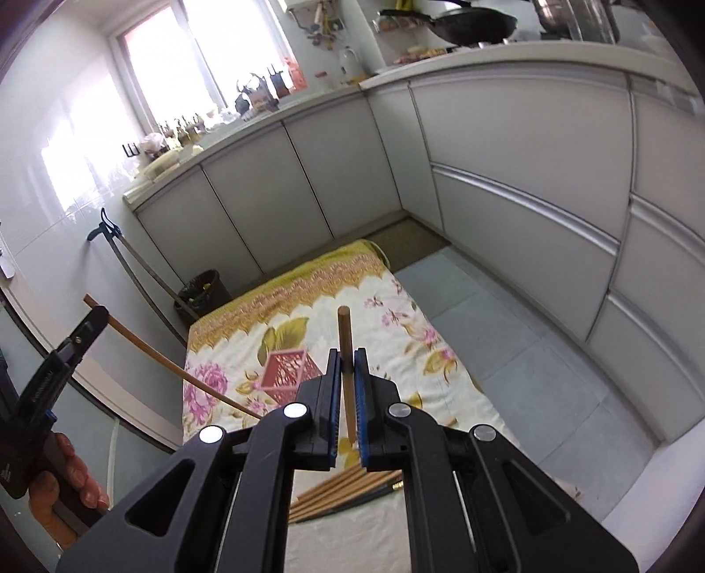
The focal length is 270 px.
Q: Which is farther from the spot the photo was taken from, pixel <527, 417> or the pink openwork utensil holder near <289, 369>? Answer in a sentence.
A: Pixel <527, 417> is deeper.
Q: Camera distance of pixel <361, 293>? (Unit: centimeters) Tell me briefly.
A: Around 63.5 cm.
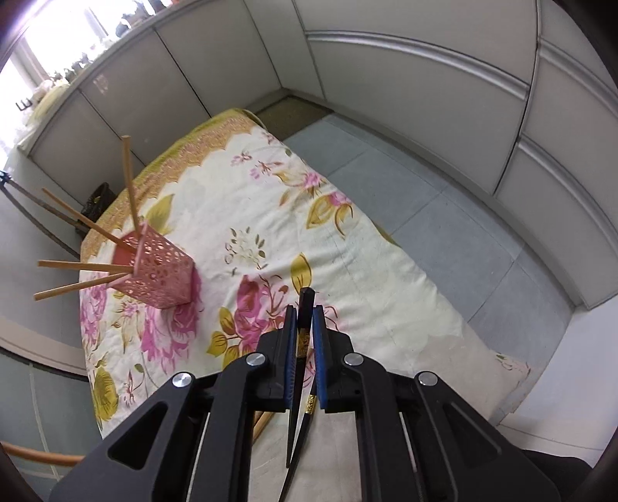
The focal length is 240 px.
Q: Which is farther from the spot the photo was taken from, the black chopstick near <306, 305> or pixel <303, 281>? Answer in a sentence.
A: Pixel <303, 281> is deeper.
Q: Camera distance of the pink holder near <162, 270>? (Unit: centimeters) Tell me briefly.
A: Around 25.2 cm.
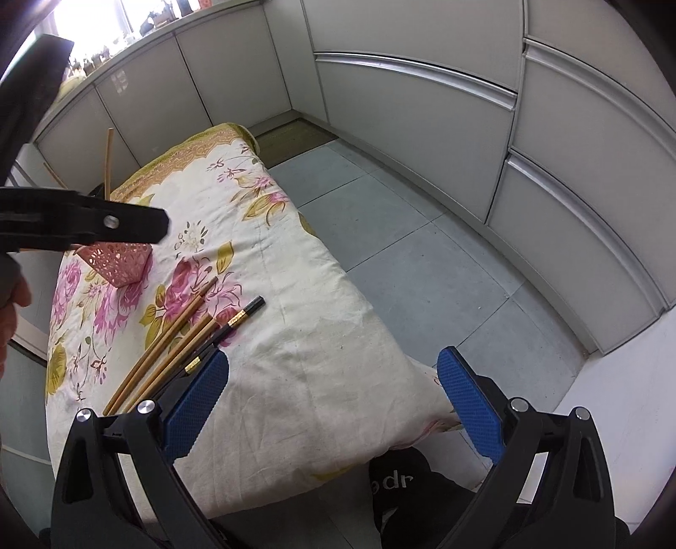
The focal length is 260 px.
Q: Which is farther from the spot the photo was taken from, pixel <205, 439> or the holder near <120, 261>? Answer in a sentence.
A: The holder near <120, 261> is deeper.
Q: Camera distance of pixel <295, 111>? (Unit: centimeters) Tell me briefly.
A: Around 116.3 cm.
